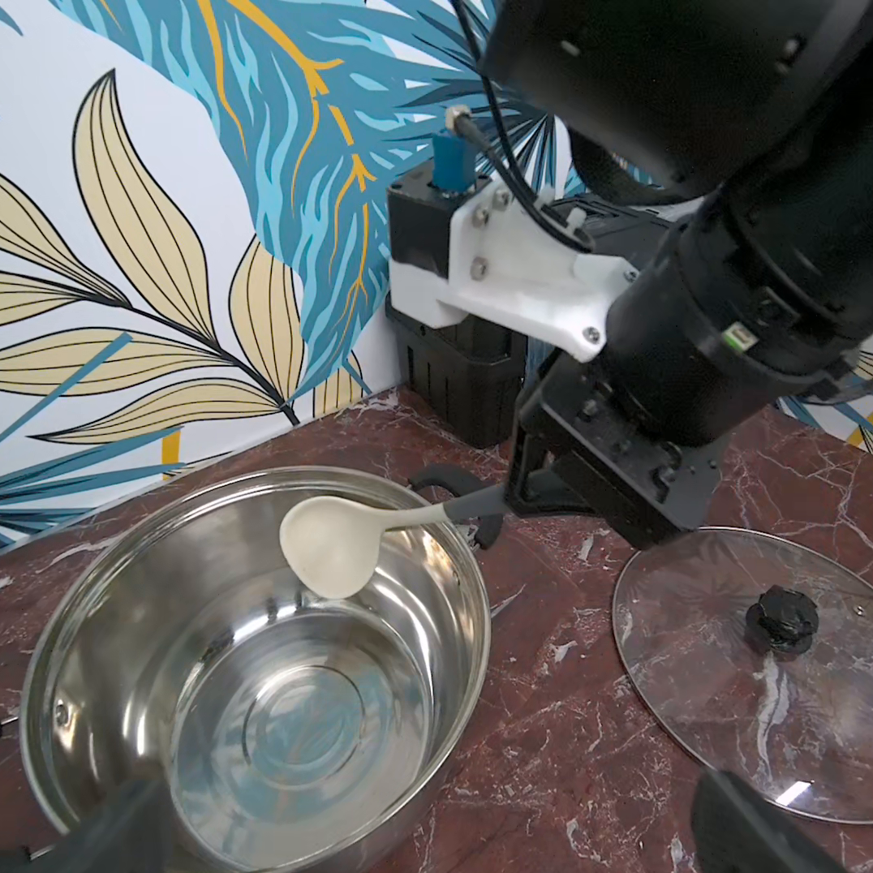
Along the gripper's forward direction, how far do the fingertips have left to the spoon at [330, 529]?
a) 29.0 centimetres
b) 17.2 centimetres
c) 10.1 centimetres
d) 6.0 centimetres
a
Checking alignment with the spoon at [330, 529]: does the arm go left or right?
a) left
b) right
a
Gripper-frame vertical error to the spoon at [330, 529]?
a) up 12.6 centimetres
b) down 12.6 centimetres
b
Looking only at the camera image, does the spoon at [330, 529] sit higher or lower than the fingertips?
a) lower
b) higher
b
